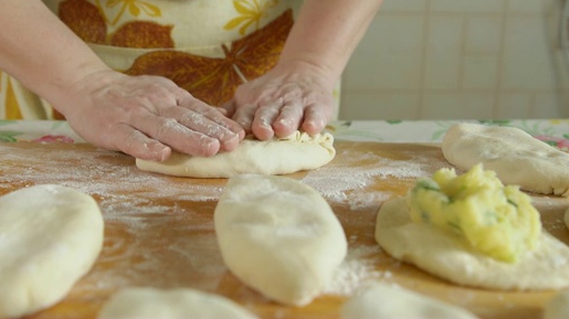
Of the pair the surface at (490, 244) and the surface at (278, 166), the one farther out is the surface at (278, 166).
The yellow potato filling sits 75.1 cm from the camera.
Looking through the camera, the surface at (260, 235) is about 73.4 cm away.
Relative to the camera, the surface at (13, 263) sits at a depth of 70.4 cm.
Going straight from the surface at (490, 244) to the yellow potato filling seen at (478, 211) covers 2.5 cm.
